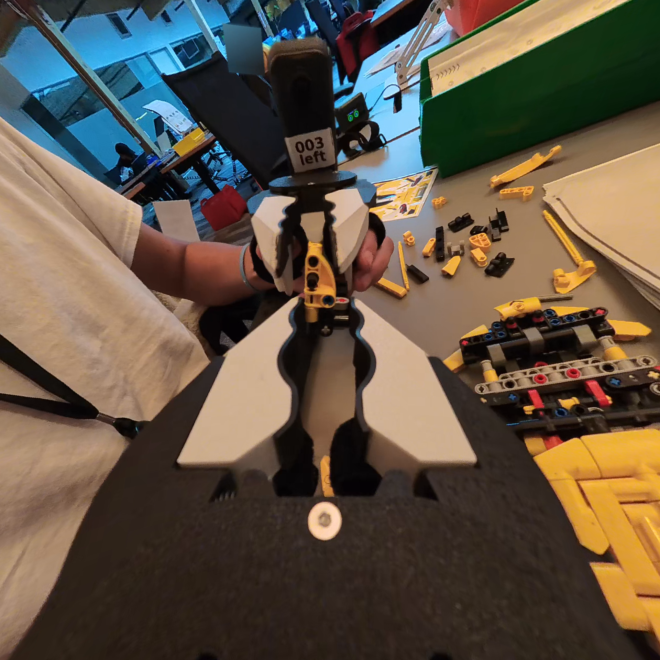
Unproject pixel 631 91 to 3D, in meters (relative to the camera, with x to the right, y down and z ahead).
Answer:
(0.317, -0.251, 0.291)

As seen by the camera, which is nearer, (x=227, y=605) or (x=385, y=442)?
(x=227, y=605)

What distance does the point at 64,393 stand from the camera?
22.8cm

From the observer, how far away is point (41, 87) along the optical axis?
4.022 m

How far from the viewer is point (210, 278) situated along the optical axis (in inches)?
16.02

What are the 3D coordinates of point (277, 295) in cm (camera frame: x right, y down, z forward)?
(-7.0, -4.6, 36.7)

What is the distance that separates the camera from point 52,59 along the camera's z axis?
160.15 inches

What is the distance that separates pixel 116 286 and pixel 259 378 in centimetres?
29.8

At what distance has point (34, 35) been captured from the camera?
12.879 feet

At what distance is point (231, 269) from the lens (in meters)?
0.390

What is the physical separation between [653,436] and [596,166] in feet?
0.998

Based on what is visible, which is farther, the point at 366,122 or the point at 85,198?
the point at 366,122

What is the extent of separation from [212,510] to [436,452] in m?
0.049

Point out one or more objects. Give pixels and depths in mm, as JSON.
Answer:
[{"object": "green bin", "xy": [535, 107], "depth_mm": 312}, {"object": "tabletop", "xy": [428, 314], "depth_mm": 265}, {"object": "half-built model", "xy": [557, 360], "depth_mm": 180}]

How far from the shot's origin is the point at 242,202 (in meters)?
3.063

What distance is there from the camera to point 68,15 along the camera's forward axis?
13.226ft

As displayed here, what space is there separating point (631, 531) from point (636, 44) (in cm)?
42.3

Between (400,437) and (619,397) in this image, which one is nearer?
(400,437)
